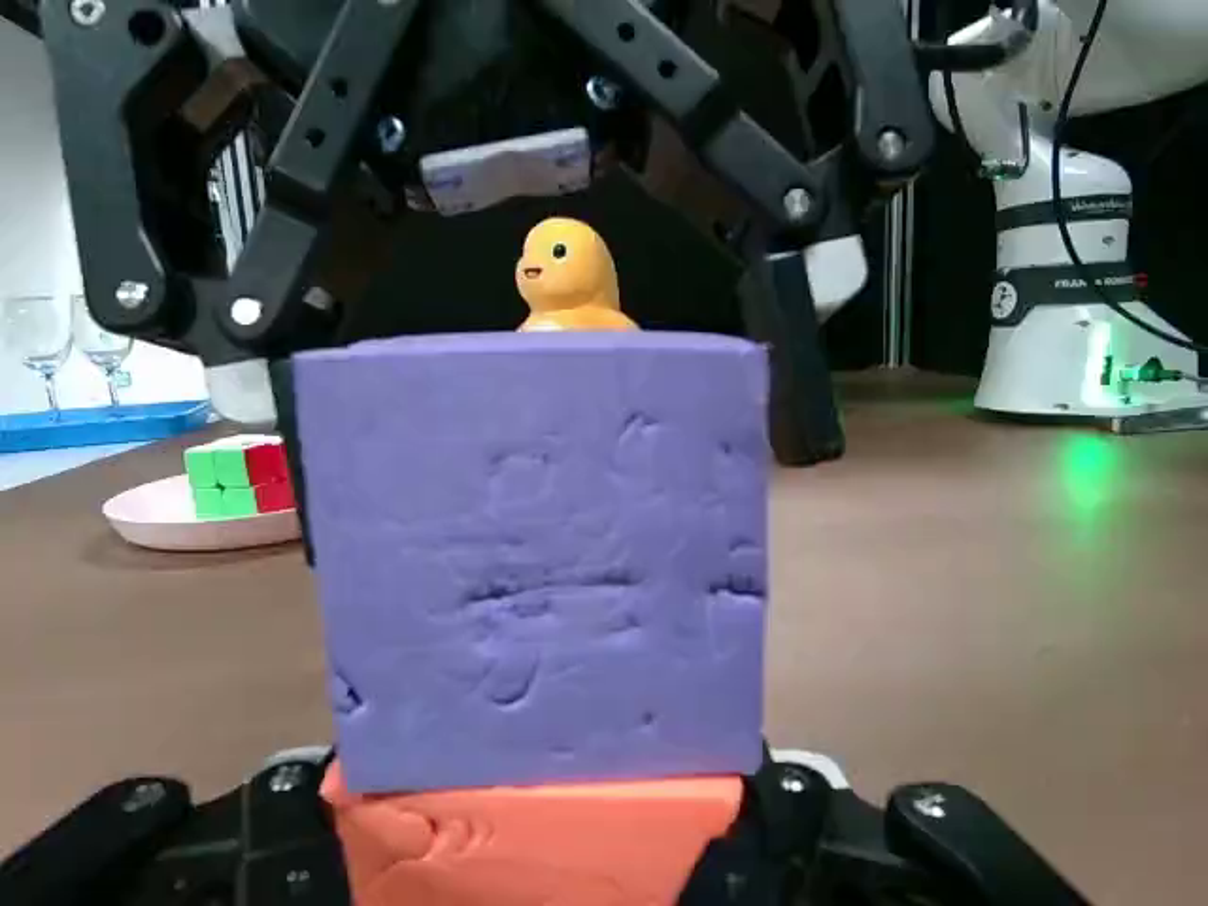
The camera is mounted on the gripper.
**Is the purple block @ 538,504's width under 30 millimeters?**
no

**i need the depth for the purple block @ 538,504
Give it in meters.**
Somewhere near 0.095 meters.

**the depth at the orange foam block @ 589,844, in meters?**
Roughly 0.101 meters from the viewpoint.

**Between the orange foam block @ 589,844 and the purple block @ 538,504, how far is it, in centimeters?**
About 4.8 centimeters apart.

